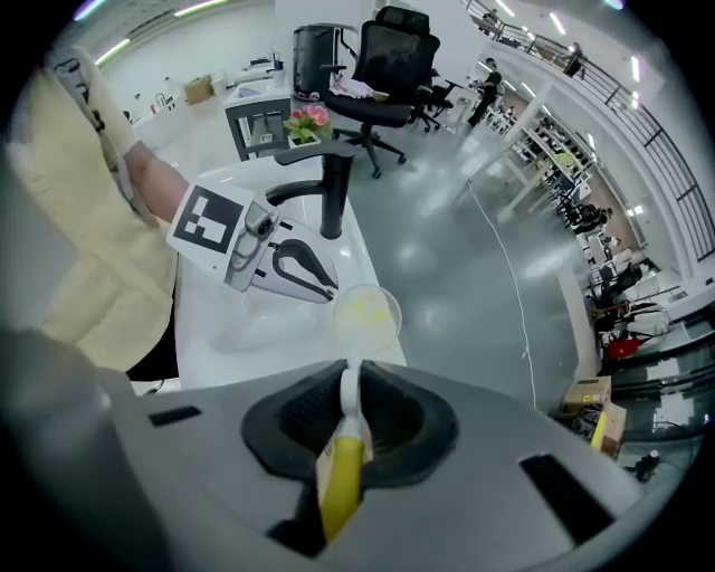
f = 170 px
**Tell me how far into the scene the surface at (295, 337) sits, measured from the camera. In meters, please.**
0.264 m

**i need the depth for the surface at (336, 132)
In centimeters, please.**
115.4 cm

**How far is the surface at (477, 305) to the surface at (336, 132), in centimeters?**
171.4 cm

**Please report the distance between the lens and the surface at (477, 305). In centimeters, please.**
93.4 cm

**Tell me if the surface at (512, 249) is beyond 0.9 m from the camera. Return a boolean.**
True

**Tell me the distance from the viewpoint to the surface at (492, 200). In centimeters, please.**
138.7 cm

